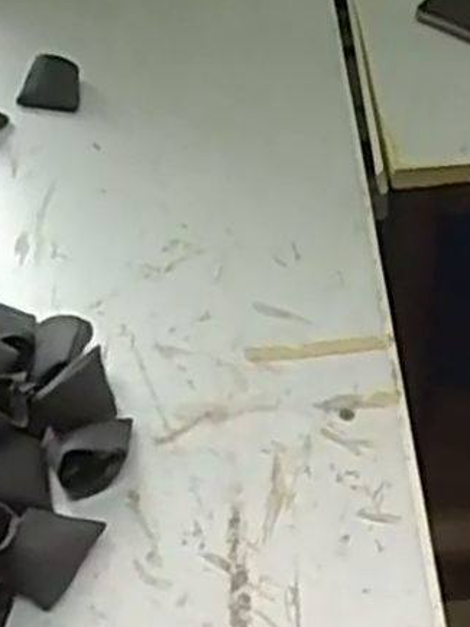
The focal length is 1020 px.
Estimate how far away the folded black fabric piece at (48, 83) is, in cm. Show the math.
Endpoints: (16, 97), (80, 97)
Physical span ≈ 4.3 cm
Span in pixels = 80 - 16 = 64 px
Distance from the camera = focal length · physical span / span in pixels = 1020 · 4.3 / 64 = 68.5 cm
